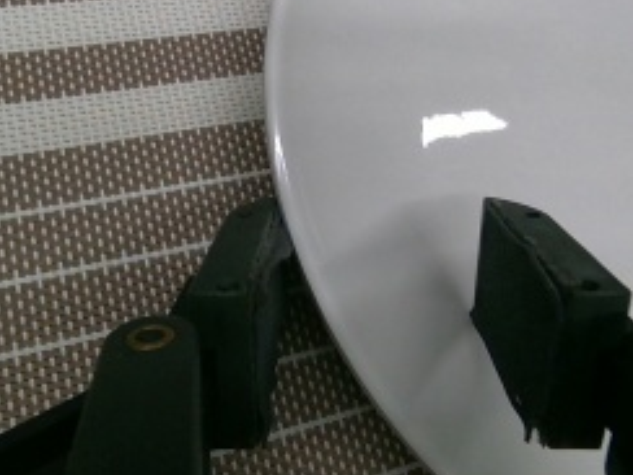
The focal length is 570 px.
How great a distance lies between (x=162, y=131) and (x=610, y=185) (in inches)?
3.84

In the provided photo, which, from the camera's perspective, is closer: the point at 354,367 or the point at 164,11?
the point at 354,367

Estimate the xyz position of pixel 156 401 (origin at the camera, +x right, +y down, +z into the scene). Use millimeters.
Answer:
(-17, 17, 61)

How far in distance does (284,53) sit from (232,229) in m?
0.03

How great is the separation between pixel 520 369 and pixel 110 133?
0.292 feet

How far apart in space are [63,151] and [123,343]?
0.06m

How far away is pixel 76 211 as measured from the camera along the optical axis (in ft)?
0.36

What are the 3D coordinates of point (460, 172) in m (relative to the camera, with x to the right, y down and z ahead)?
(0.029, -0.013, 0.110)

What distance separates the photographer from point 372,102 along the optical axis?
108 millimetres

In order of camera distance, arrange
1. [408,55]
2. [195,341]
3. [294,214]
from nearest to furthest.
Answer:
[195,341] < [294,214] < [408,55]

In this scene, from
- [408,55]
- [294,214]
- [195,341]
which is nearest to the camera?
[195,341]

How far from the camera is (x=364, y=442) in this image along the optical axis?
0.11 m

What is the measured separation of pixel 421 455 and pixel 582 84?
9.3cm

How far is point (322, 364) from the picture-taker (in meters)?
0.10

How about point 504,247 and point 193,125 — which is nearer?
point 504,247

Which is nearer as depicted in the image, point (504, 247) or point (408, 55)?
point (504, 247)

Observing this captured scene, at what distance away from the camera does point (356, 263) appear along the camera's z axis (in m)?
0.10

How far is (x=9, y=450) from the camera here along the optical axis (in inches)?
2.54

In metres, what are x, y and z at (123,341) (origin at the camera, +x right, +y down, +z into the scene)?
(-0.024, 0.013, 0.070)

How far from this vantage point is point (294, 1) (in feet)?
0.34

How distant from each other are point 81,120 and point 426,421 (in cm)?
8.8

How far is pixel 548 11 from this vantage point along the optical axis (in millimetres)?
133

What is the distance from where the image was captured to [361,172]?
102 millimetres
